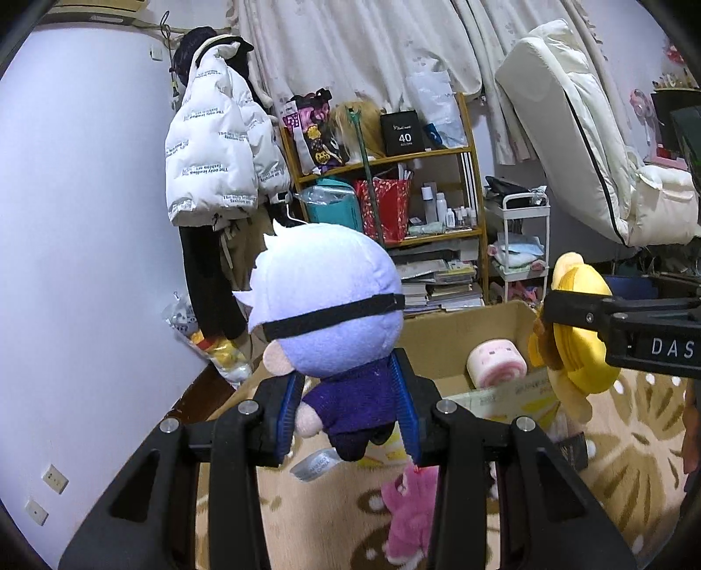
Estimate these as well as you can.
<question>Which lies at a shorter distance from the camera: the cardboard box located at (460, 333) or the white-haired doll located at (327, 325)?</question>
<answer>white-haired doll</answer>
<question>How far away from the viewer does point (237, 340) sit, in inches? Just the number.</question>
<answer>40.3</answer>
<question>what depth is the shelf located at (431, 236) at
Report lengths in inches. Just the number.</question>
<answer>38.8</answer>
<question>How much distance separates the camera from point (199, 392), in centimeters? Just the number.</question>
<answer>104.4</answer>
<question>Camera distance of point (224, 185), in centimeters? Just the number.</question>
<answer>65.6</answer>
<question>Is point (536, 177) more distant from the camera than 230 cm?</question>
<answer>nope</answer>
